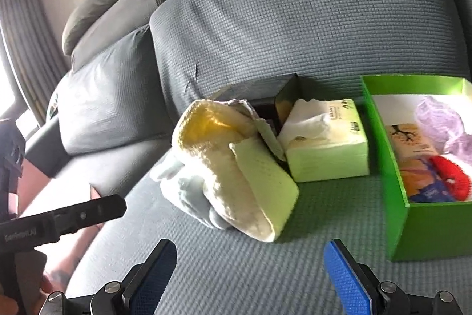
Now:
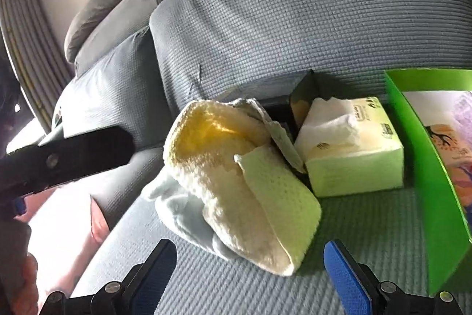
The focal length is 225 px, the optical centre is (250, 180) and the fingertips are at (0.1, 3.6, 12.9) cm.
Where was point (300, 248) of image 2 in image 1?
[280, 221]
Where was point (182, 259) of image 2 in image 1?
[181, 233]
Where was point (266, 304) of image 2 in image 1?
[253, 266]
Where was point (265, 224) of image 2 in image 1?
[252, 199]
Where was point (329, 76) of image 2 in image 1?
[311, 80]
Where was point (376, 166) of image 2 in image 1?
[344, 156]
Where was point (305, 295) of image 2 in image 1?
[284, 257]
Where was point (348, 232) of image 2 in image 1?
[320, 209]
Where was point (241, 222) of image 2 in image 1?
[233, 196]
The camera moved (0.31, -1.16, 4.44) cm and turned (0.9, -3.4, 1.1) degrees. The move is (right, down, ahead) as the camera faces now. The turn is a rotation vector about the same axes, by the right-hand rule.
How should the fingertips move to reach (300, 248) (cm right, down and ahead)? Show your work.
In image 1: (280, 221)
Lens distortion: too large to triangulate
Depth ~ 15.8 cm
Right of the camera ~ 3.7 cm
Down from the camera ~ 5.1 cm
From the fingertips = (right, down, depth) - fingertips = (3.7, 5.1, 15.8) - (0.1, 3.6, 12.9) = (3.6, 1.5, 2.9) cm
Would the fingertips close on that exact spot? no
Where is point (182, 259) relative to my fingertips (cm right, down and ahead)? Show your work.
In image 1: (181, 233)
Lens distortion: too large to triangulate
Depth ~ 21.7 cm
Right of the camera ~ -7.1 cm
Down from the camera ~ 8.3 cm
From the fingertips = (right, down, depth) - fingertips = (-7.1, 8.3, 21.7) - (0.1, 3.6, 12.9) = (-7.2, 4.7, 8.8) cm
Would the fingertips close on that exact spot? no
